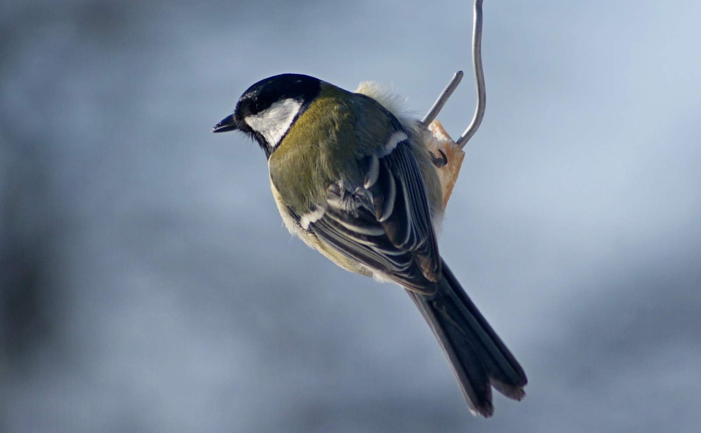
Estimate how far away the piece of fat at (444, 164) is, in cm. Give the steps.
Endpoints: (433, 120), (445, 208)
Physical span ≈ 3.1 cm
Span in the image = √((445 - 433)² + (208 - 120)²) = 89 px
Focal length ≈ 12700 px
Depth = focal length · physical span / span in the image = 12700 · 3.1 / 89 = 442.4 cm
